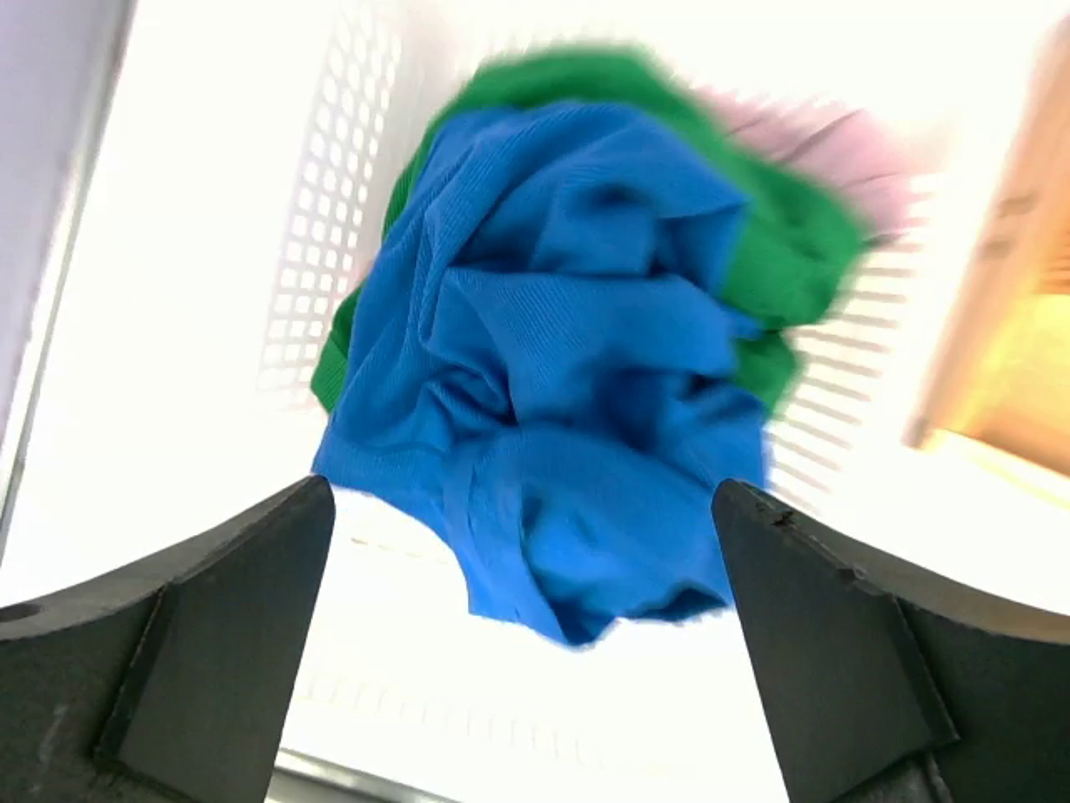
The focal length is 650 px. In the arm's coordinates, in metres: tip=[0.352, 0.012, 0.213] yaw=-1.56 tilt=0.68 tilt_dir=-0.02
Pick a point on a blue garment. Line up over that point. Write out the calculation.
Blue garment: at (540, 402)
Going straight down, the gripper lands at: (526, 429)
Gap right in the picture ≈ 0.005 m
Gap up in the picture ≈ 0.008 m
Picture right, in the arm's axes = (cos(yaw), sin(yaw)) = (cos(-1.56), sin(-1.56)) = (0.011, -1.000)
Picture up, in the arm's axes = (-sin(yaw), cos(yaw)) = (1.000, 0.011)
Move = gap right · picture right + gap up · picture up = 0.005 · (0.011, -1.000) + 0.008 · (1.000, 0.011) = (0.008, -0.005) m
Target = tip + move = (0.352, 0.012) + (0.008, -0.005) = (0.360, 0.007) m
Length of the move = √(0.008² + (-0.005)²) = 0.009 m
Lined up before the move (within 0.02 m)? 0.009 < 0.02, so yes
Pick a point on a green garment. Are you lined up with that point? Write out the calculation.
Green garment: at (799, 241)
Going straight down, the gripper lands at: (526, 429)
Gap right in the picture ≈ 0.107 m
Gap up in the picture ≈ 0.064 m
Picture right, in the arm's axes = (cos(yaw), sin(yaw)) = (cos(-1.56), sin(-1.56)) = (0.011, -1.000)
Picture up, in the arm's axes = (-sin(yaw), cos(yaw)) = (1.000, 0.011)
Move = gap right · picture right + gap up · picture up = 0.107 · (0.011, -1.000) + 0.064 · (1.000, 0.011) = (0.065, -0.106) m
Target = tip + move = (0.352, 0.012) + (0.065, -0.106) = (0.417, -0.094) m
Length of the move = √(0.065² + (-0.106)²) = 0.124 m
Lined up (within 0.02 m)? 0.124 ≥ 0.02, so no
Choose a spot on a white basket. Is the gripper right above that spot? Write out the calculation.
White basket: at (264, 126)
Going straight down, the gripper lands at: (526, 429)
Gap right in the picture ≈ -0.133 m
Gap up in the picture ≈ 0.124 m
Picture right, in the arm's axes = (cos(yaw), sin(yaw)) = (cos(-1.56), sin(-1.56)) = (0.011, -1.000)
Picture up, in the arm's axes = (-sin(yaw), cos(yaw)) = (1.000, 0.011)
Move = gap right · picture right + gap up · picture up = -0.133 · (0.011, -1.000) + 0.124 · (1.000, 0.011) = (0.123, 0.134) m
Target = tip + move = (0.352, 0.012) + (0.123, 0.134) = (0.475, 0.146) m
Length of the move = √(0.123² + 0.134²) = 0.182 m
Lined up (within 0.02 m)? 0.182 ≥ 0.02, so no
